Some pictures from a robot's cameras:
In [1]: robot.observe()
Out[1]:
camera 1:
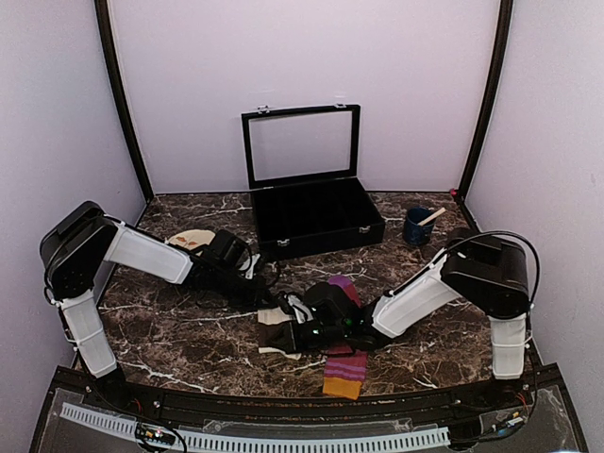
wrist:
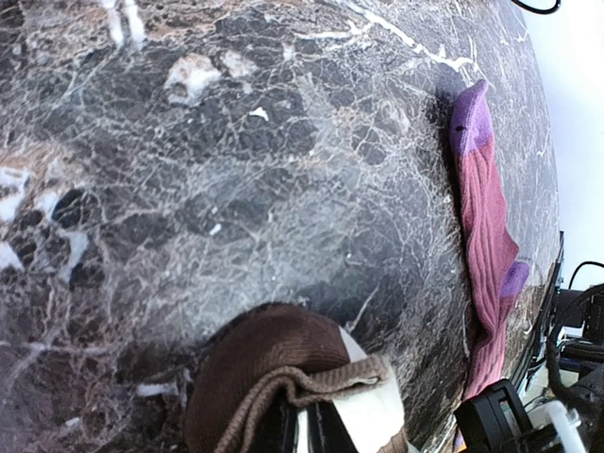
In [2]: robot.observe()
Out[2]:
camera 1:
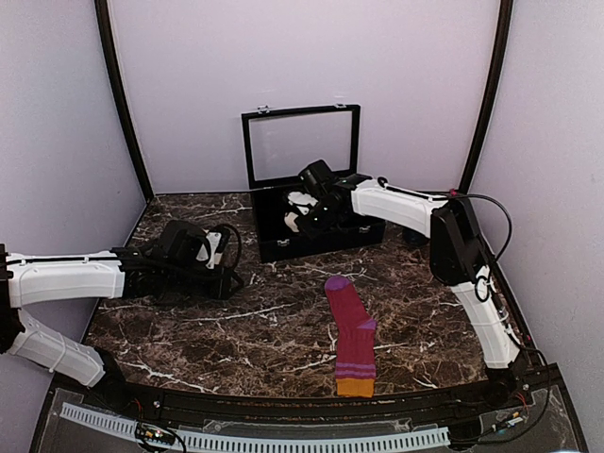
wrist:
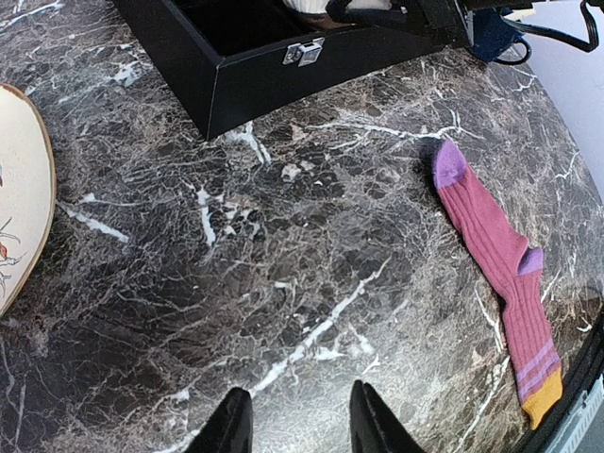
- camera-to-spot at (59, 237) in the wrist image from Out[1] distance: 5.9 centimetres
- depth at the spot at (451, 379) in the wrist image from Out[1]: 17.9 centimetres
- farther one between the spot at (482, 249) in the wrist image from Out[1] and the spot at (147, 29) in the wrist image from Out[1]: The spot at (482, 249) in the wrist image from Out[1]
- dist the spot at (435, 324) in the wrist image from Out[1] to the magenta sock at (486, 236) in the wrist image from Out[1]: 7.0 centimetres
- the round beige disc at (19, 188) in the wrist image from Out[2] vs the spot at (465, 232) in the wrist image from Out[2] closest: The round beige disc at (19, 188) in the wrist image from Out[2]
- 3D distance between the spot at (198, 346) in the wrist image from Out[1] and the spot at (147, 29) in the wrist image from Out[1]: 8.5 centimetres
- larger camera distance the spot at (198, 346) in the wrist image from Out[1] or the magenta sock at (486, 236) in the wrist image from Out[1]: The magenta sock at (486, 236) in the wrist image from Out[1]
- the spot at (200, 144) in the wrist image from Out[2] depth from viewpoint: 22.0 centimetres
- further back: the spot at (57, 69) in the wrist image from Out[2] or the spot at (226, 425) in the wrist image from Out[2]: The spot at (57, 69) in the wrist image from Out[2]
